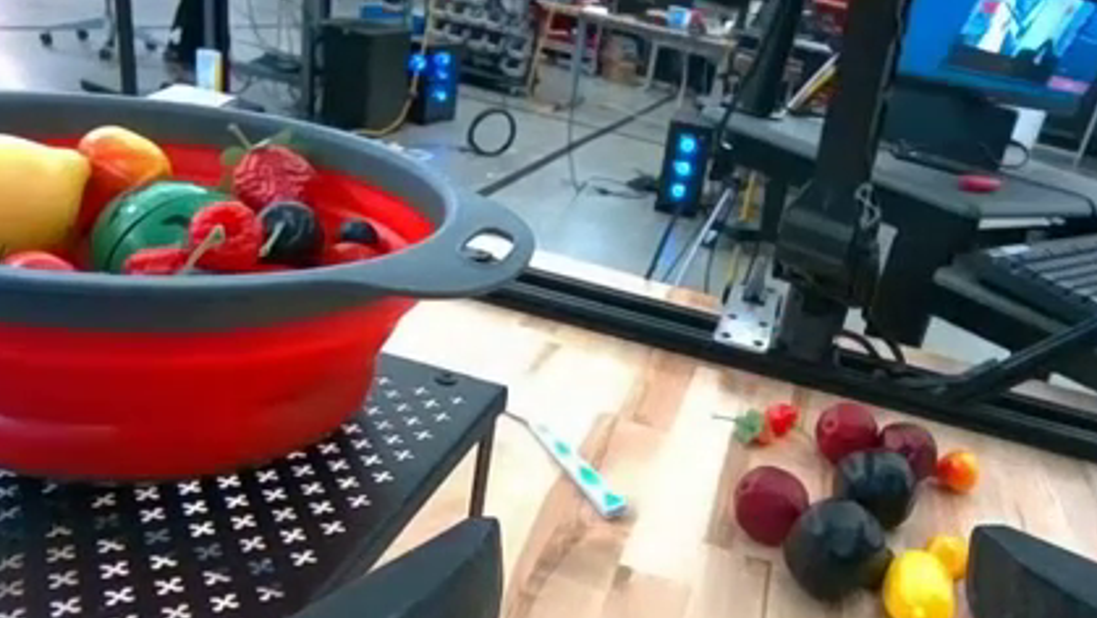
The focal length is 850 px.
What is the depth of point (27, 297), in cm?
17.1
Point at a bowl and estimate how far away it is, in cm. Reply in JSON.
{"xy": [74, 375], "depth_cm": 19.6}
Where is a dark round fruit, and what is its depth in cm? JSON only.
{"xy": [839, 556], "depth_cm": 44.5}
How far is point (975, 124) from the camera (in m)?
1.04
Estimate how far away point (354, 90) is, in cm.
318.4
